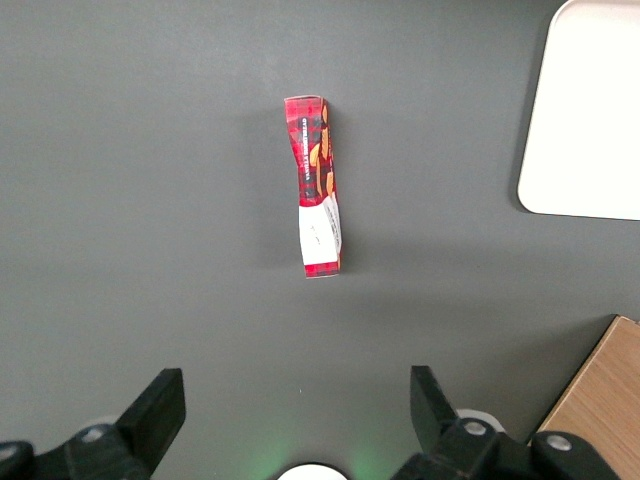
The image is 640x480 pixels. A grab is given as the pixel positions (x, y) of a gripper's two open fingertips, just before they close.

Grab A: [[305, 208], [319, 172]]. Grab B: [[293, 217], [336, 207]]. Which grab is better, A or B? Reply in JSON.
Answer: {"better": "B", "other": "too_narrow"}

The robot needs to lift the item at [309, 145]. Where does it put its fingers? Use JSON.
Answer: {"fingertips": [[293, 192], [331, 188]]}

